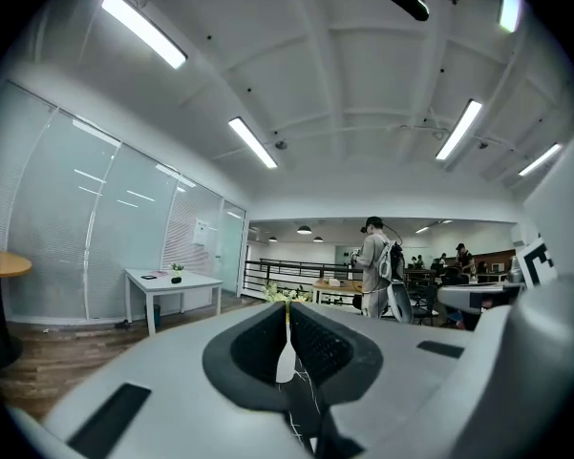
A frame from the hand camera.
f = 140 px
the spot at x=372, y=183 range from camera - 3.08 metres
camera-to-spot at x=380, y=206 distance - 2.94 metres
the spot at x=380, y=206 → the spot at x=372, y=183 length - 0.60 metres
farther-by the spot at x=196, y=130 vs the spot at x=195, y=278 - 0.46 metres
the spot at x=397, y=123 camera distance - 2.04 metres
